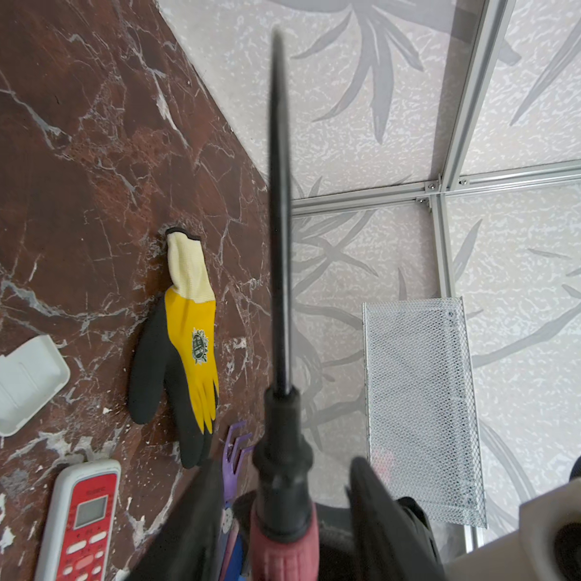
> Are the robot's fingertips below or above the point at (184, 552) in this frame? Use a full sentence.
The robot's fingertips appear above the point at (184, 552) in the frame.
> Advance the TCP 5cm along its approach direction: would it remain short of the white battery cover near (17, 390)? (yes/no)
yes
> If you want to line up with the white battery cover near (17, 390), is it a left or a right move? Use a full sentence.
Relative to the gripper, the white battery cover near (17, 390) is on the left.
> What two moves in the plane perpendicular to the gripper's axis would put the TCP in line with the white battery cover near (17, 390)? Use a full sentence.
In gripper coordinates, pointing the fingers straight at the white battery cover near (17, 390) calls for a shift of 17.6cm left and 6.5cm down.
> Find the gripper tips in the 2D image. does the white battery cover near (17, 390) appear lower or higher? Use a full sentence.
In the 2D image, the white battery cover near (17, 390) appears higher than the gripper tips.
